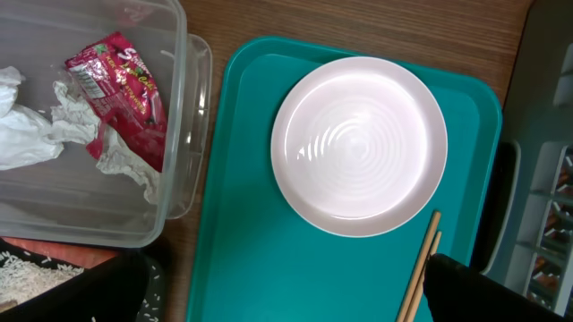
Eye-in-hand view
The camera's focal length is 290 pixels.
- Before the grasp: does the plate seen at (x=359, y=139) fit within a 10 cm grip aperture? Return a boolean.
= false
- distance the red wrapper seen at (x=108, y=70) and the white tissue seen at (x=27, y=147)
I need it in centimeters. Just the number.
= 11.0
